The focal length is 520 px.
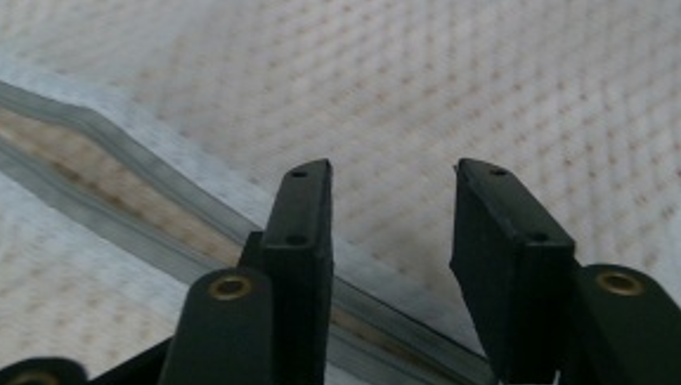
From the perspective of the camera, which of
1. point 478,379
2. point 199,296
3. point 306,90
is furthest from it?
point 306,90

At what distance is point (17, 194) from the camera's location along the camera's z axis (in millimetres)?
127

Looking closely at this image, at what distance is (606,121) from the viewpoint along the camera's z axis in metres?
0.141

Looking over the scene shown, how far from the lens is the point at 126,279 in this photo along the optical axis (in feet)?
0.414

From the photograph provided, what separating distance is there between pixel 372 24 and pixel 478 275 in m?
0.091

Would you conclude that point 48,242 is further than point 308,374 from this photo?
Yes

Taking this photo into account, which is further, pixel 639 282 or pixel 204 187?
pixel 204 187

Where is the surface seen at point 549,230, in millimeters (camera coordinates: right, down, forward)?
(31, 5, 75)

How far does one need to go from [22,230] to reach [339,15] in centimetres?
10.2

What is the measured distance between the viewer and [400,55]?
0.148 m

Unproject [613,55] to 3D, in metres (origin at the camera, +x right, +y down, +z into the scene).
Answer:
(0.082, -0.041, 0.150)

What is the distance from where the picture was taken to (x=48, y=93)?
13.7 cm

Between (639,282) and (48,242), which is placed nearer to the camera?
(639,282)

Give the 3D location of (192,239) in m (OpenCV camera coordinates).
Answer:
(-0.038, 0.012, 0.132)

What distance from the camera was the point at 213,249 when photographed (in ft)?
0.432

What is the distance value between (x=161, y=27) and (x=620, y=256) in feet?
0.453

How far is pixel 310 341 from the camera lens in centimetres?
7.4

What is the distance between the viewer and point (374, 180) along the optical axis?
0.444ft

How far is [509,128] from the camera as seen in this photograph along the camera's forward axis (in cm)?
14.1

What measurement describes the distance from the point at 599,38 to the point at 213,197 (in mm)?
122

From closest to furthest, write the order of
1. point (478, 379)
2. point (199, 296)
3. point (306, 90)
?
point (199, 296)
point (478, 379)
point (306, 90)

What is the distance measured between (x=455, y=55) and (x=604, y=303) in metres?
0.100

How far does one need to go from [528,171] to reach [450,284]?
3.8cm
